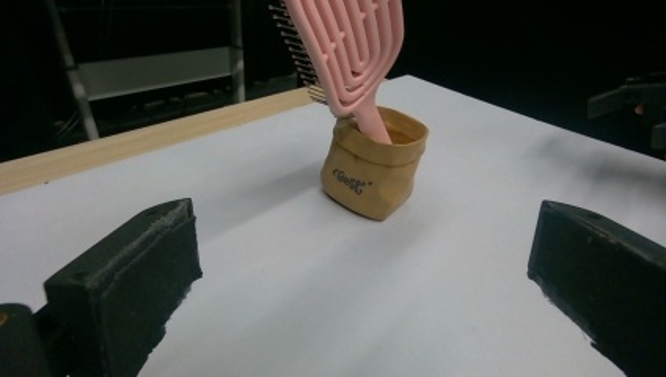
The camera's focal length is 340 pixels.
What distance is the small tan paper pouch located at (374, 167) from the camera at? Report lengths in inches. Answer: 10.7 in from the camera.
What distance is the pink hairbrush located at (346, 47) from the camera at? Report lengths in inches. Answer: 7.9 in from the camera.
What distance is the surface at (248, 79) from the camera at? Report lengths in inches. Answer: 89.3 in from the camera.
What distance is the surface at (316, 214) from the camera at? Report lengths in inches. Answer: 11.9 in from the camera.
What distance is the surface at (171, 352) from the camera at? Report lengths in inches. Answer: 7.5 in from the camera.
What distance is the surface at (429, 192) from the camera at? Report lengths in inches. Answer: 13.8 in from the camera.
